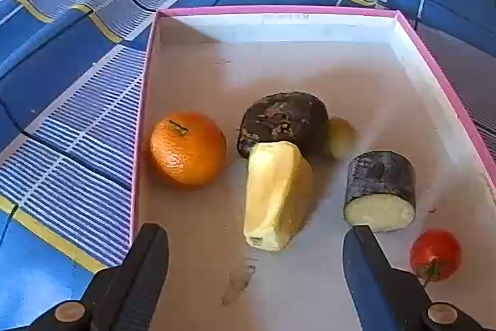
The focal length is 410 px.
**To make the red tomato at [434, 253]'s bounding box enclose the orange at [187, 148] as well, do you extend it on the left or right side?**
left

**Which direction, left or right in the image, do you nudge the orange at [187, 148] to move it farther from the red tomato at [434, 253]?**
left

